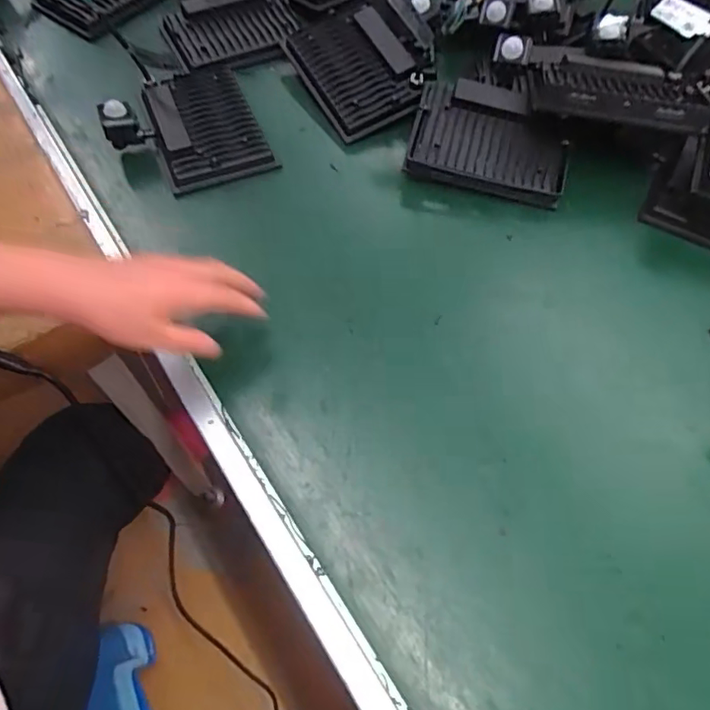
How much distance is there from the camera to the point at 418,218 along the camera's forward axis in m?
0.652

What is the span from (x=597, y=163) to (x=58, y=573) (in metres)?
0.818

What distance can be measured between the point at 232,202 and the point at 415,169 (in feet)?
0.699

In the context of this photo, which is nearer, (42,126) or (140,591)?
(42,126)

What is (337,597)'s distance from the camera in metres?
0.442

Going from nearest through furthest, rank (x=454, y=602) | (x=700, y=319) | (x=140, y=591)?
(x=454, y=602) < (x=700, y=319) < (x=140, y=591)

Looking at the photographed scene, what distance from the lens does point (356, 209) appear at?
652mm

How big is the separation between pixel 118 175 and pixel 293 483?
432 mm

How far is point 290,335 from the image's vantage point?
56.5 cm

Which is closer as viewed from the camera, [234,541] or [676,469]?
[676,469]

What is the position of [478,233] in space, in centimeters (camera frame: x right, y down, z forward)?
(14.0, -13.8, 63.5)

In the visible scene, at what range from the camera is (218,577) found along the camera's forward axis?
3.697ft

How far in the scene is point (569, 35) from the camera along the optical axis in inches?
29.97

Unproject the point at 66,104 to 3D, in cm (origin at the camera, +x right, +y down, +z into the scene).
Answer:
(-35.8, -31.1, 69.4)

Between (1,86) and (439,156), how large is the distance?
54.3 centimetres

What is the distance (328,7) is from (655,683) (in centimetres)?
82.9

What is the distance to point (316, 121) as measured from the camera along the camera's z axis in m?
0.710

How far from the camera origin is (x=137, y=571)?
111.3 cm

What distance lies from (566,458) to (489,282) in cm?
20.6

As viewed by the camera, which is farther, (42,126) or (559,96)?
(42,126)

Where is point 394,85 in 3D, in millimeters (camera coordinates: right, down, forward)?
(49, -330, 685)

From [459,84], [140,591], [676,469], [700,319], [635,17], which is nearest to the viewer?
[676,469]

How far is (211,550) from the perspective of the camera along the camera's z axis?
1173 millimetres
